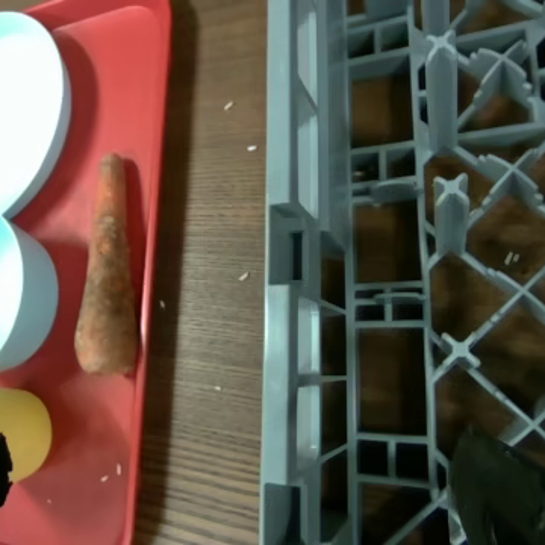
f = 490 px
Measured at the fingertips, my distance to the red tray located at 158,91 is 0.273 meters.
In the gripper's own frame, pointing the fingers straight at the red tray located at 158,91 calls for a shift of 0.046 meters to the left and 0.045 meters up.
